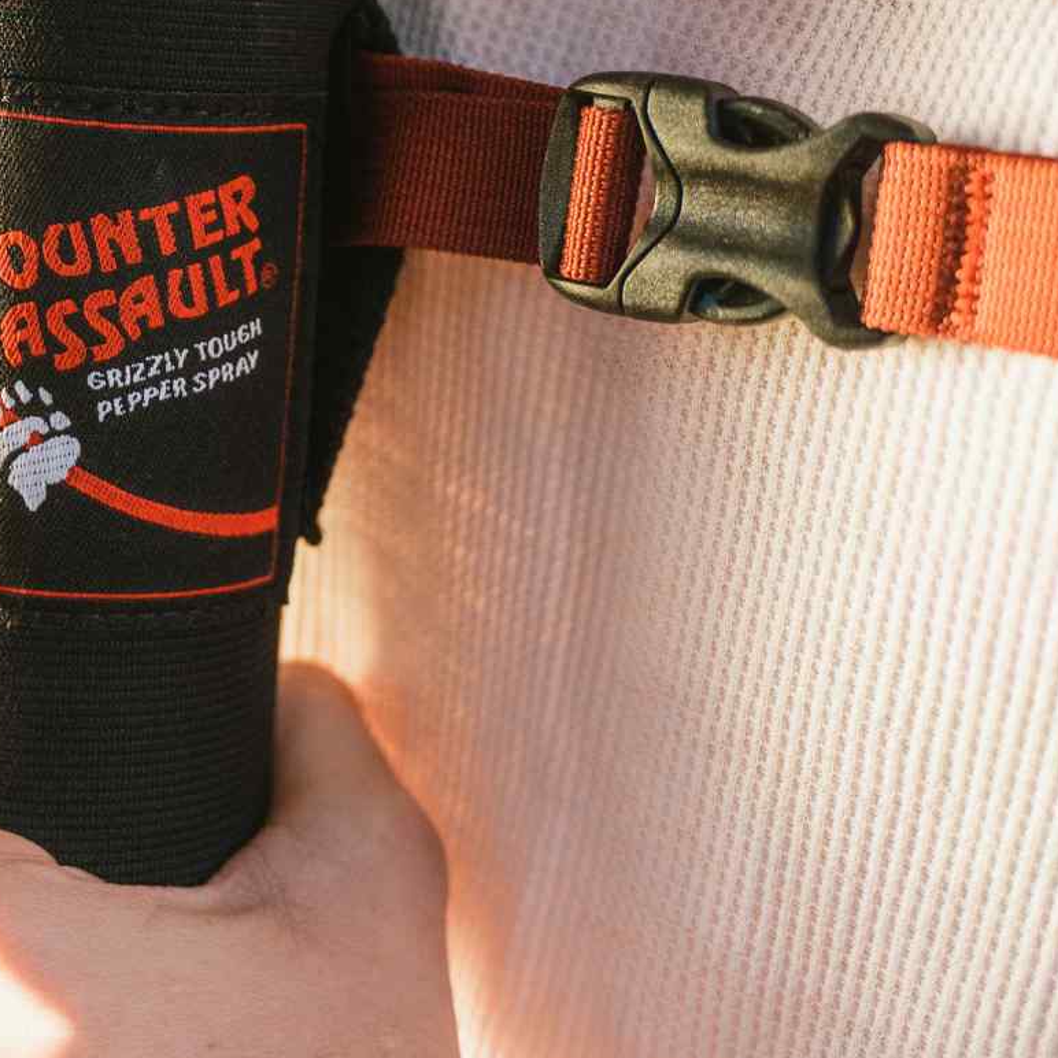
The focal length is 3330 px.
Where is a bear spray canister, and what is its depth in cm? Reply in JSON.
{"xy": [80, 121], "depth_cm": 37.2}
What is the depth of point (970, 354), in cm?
37.2
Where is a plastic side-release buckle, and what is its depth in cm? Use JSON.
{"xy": [725, 207], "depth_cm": 37.5}
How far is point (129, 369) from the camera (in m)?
0.378
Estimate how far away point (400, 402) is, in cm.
42.6
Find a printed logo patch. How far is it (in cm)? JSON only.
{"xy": [70, 348], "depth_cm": 37.6}
